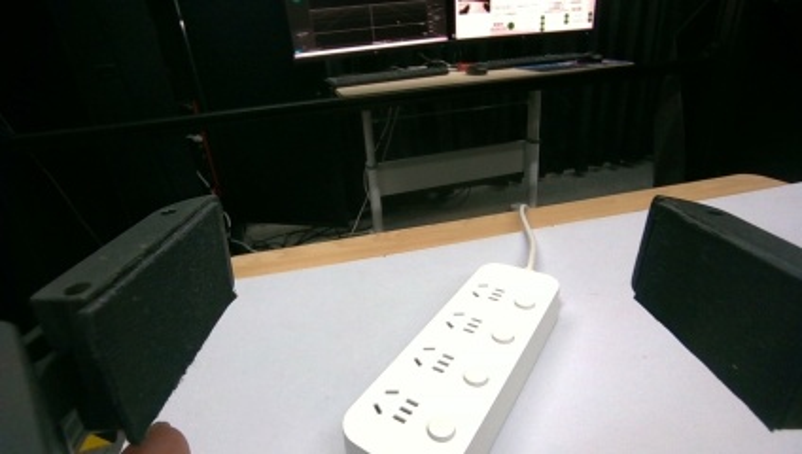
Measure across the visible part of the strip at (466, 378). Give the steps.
Actual size ≈ 7.5 cm
Edges: (419, 334), (506, 415)
Size in pixels = √((506 - 419)² + (415 - 334)²) = 119 px
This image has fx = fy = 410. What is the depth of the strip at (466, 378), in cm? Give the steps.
Depth = focal length · actual size / size in pixels = 410 · 7.5 / 119 = 25.8 cm
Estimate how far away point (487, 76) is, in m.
1.445
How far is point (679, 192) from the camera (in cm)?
58.8
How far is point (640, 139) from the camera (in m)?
2.723
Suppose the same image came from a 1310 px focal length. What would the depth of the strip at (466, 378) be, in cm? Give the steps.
Depth = focal length · actual size / size in pixels = 1310 · 7.5 / 119 = 82.6 cm
